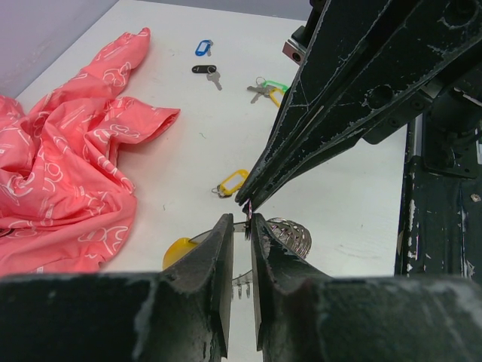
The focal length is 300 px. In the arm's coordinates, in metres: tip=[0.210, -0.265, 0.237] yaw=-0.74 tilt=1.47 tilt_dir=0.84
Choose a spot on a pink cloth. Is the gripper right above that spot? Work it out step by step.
Pink cloth: pixel (68, 201)
Spot straight below the gripper: (262, 305)
Offset right in the picture ≈ -0.237 m
Offset up in the picture ≈ 0.117 m
Picture right, in the arm's axes = (cos(yaw), sin(yaw)) = (cos(-0.74), sin(-0.74)) = (0.738, -0.674)
Picture up, in the arm's axes = (-sin(yaw), cos(yaw)) = (0.674, 0.738)
Move = offset right * picture right + offset up * picture up = -0.237 * (0.738, -0.674) + 0.117 * (0.674, 0.738) = (-0.096, 0.246) m
New position = tip + move = (0.210, -0.265) + (-0.096, 0.246) = (0.114, -0.019) m
Length of the move = sqrt((-0.096)^2 + 0.246^2) = 0.264 m
Lined up (within 0.02 m)? 0.264 >= 0.02, so no
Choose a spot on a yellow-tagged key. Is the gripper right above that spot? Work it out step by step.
Yellow-tagged key: pixel (235, 181)
Spot straight below the gripper: (262, 305)
Offset right in the picture ≈ -0.033 m
Offset up in the picture ≈ 0.168 m
Picture right, in the arm's axes = (cos(yaw), sin(yaw)) = (cos(-0.74), sin(-0.74)) = (0.738, -0.674)
Picture up, in the arm's axes = (-sin(yaw), cos(yaw)) = (0.674, 0.738)
Move = offset right * picture right + offset up * picture up = -0.033 * (0.738, -0.674) + 0.168 * (0.674, 0.738) = (0.089, 0.146) m
New position = tip + move = (0.210, -0.265) + (0.089, 0.146) = (0.299, -0.119) m
Length of the move = sqrt(0.089^2 + 0.146^2) = 0.171 m
Lined up (within 0.02 m)? 0.171 >= 0.02, so no
